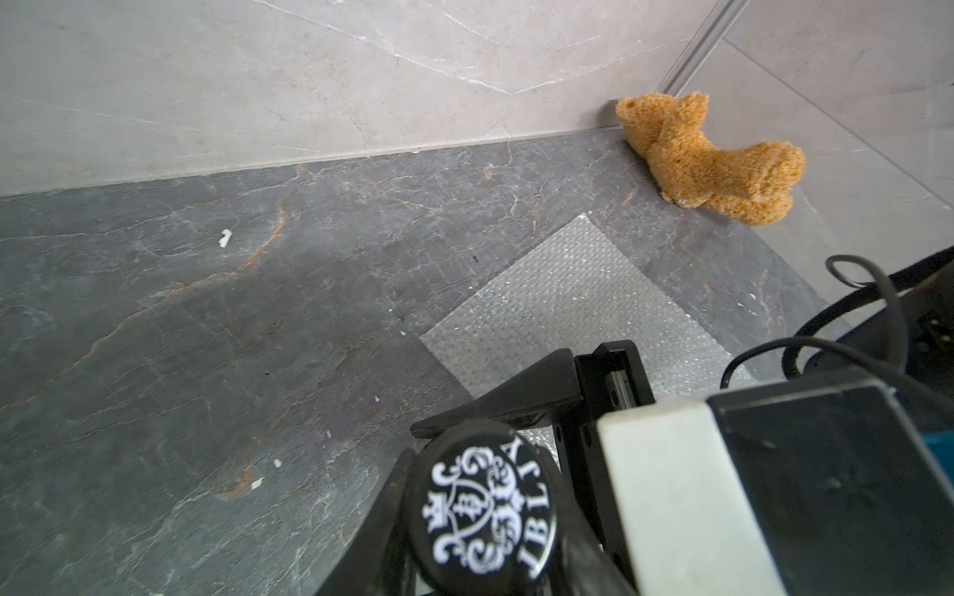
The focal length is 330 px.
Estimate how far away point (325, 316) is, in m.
0.29
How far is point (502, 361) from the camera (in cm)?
31.7
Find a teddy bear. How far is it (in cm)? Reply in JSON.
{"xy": [713, 159], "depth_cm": 50.5}
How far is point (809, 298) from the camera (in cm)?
56.9
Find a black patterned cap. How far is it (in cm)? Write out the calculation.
Location: (488, 497)
Edges: (401, 507), (558, 507)
Size in the image = 558 - 401 = 157 px
True size ≈ 3.0 cm
Depth = focal length × true size / size in the image = 330 × 3.0 / 157 = 6.3 cm
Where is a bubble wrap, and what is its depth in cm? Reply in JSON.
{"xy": [568, 299], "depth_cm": 38.7}
